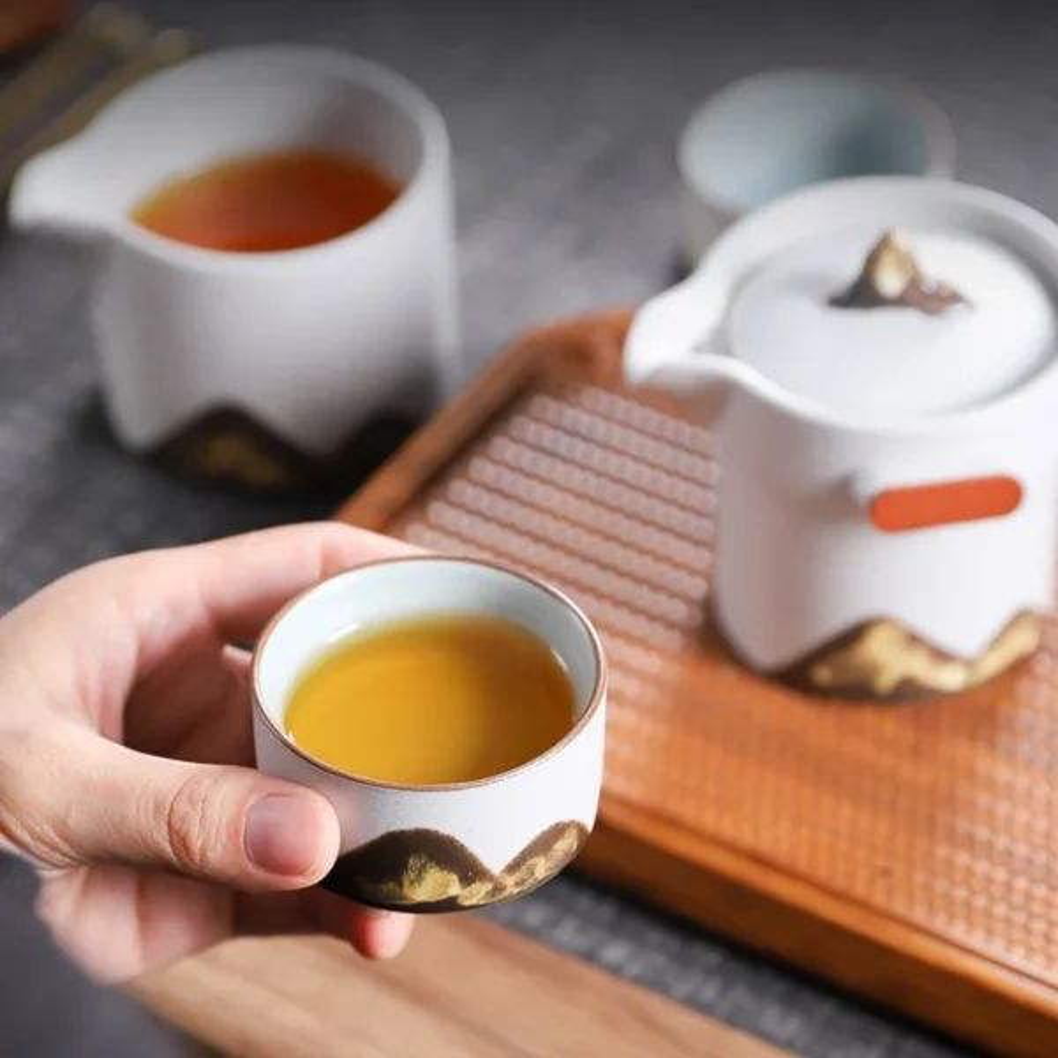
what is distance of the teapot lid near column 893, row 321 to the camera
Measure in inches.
20.1 inches
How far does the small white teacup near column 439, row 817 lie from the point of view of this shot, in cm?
41.7 centimeters
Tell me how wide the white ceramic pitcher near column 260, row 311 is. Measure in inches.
3.5 inches
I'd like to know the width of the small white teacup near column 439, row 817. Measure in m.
0.060 meters
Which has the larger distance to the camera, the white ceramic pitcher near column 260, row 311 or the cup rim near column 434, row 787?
the white ceramic pitcher
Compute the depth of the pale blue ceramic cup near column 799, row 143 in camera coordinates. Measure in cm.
68.1 centimeters
